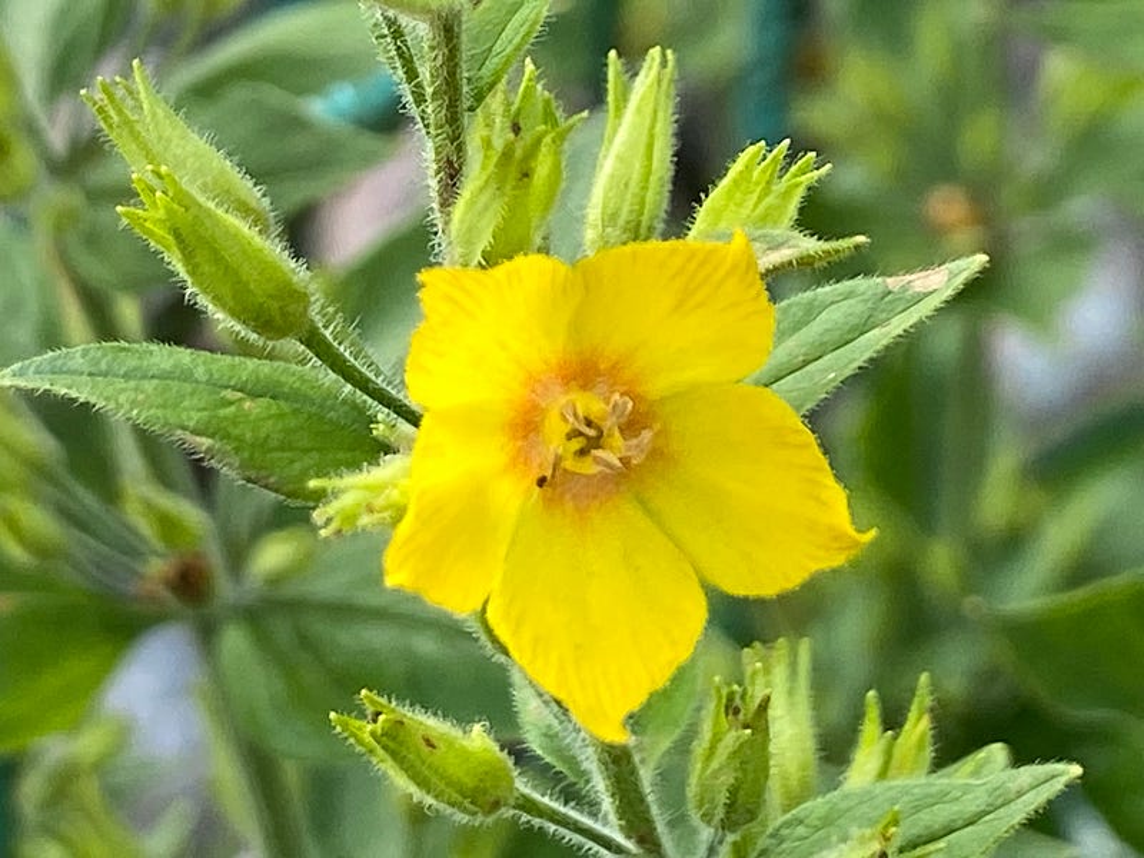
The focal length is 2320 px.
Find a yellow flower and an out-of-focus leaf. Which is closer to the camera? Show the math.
Yellow flower: at (608, 462), depth ≈ 13.1 cm
Out-of-focus leaf: at (348, 655), depth ≈ 18.8 cm
Comparison: 13.1 < 18.8
Answer: yellow flower
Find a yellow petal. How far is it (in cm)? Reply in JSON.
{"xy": [597, 607], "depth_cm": 12.5}
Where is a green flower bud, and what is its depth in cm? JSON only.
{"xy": [511, 173], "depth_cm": 12.9}
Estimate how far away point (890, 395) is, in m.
0.266
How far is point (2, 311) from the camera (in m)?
0.199
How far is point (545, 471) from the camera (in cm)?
13.0
